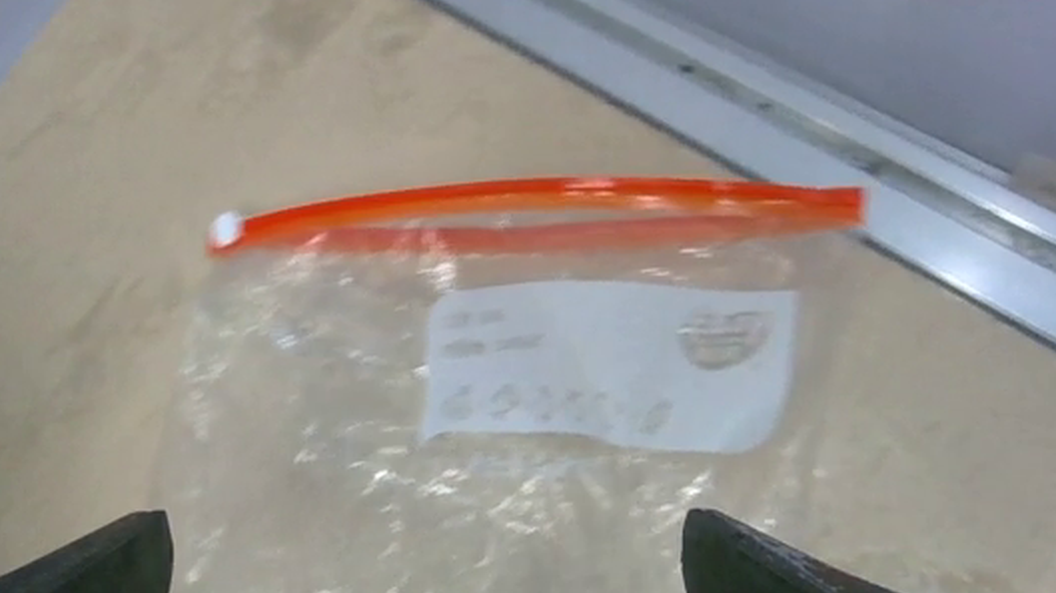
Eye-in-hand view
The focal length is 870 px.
<question>Need the orange-red zipper's length. (in inches)</question>
<answer>10.1 inches.</answer>
